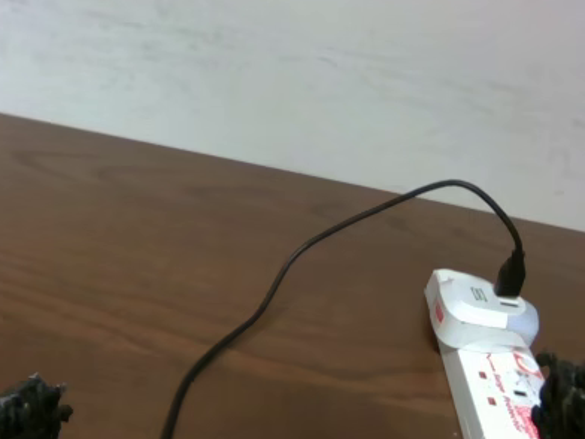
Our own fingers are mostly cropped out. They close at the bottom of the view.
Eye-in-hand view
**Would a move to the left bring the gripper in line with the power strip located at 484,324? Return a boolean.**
false

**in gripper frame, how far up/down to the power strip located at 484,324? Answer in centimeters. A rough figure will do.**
12 cm down

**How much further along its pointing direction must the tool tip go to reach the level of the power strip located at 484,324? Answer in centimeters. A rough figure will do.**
20 cm

